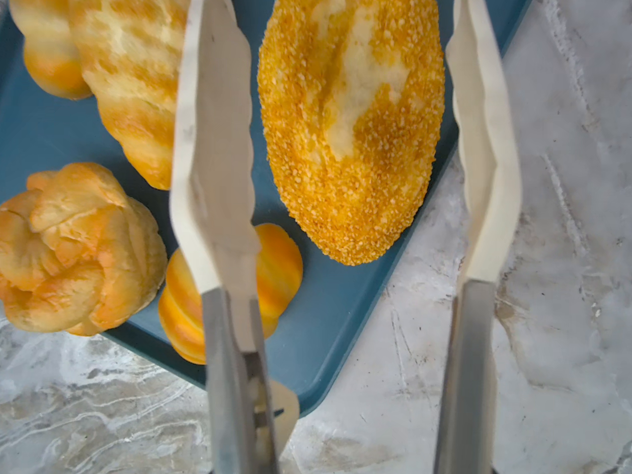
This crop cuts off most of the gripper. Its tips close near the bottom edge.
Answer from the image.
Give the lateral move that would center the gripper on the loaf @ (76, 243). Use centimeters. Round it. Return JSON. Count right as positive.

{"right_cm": -15}

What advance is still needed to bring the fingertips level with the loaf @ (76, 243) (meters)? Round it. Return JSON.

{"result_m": 0.10}

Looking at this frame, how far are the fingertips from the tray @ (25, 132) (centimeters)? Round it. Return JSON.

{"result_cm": 27}

